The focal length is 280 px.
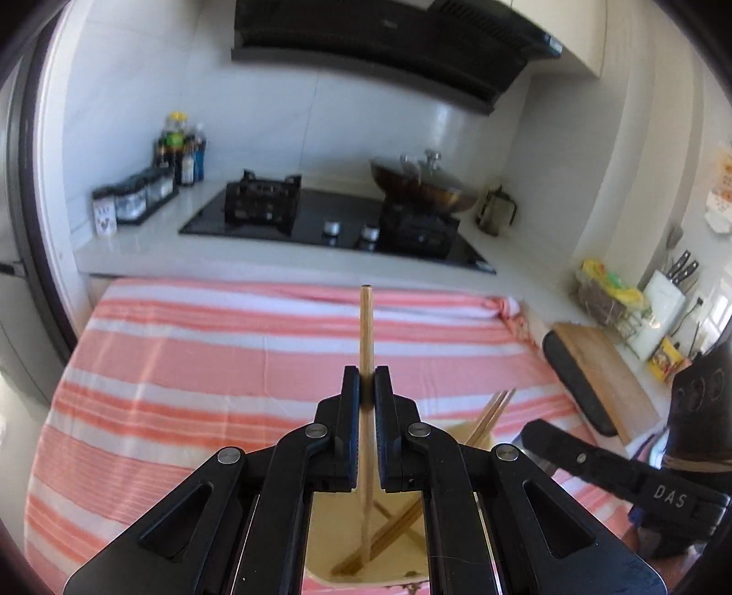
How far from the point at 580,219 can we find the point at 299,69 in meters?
0.984

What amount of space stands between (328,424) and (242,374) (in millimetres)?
289

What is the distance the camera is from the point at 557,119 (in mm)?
640

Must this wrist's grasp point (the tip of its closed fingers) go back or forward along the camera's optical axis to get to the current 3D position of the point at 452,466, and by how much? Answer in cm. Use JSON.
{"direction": "back", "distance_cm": 6.6}

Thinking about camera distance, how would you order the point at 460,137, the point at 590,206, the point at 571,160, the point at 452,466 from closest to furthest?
the point at 452,466 < the point at 590,206 < the point at 571,160 < the point at 460,137

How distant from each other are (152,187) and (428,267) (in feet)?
2.303

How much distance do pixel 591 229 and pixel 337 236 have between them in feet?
2.395

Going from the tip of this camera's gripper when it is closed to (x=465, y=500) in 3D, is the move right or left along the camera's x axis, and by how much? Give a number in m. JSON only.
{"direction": "right", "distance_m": 0.024}

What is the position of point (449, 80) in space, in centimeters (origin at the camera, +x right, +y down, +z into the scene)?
(27.4, -70.7, 66.2)

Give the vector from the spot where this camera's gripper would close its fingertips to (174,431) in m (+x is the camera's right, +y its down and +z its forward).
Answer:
(-0.214, 0.111, 0.111)

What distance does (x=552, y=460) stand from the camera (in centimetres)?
10.6

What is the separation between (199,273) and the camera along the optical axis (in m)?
0.428

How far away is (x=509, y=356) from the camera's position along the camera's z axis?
19.38 inches

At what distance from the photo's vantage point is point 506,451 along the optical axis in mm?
67

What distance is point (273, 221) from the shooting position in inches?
23.71

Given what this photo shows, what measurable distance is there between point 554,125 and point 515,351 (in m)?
0.805

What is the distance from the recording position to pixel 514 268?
29.47 inches

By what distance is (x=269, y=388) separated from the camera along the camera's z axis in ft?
1.082

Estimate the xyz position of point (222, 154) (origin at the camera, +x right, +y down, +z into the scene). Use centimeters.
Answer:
(-48.8, -51.1, 78.8)

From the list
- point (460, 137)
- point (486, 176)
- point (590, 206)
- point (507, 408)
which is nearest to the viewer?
point (507, 408)

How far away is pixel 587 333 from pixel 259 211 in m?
0.829

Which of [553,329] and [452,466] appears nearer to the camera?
[452,466]

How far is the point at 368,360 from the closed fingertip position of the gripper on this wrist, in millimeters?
8

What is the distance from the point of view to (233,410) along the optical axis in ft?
0.951

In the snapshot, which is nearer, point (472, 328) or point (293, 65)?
point (472, 328)

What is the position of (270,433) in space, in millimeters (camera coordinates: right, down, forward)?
(-104, 147, 281)

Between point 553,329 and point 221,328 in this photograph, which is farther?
point 553,329
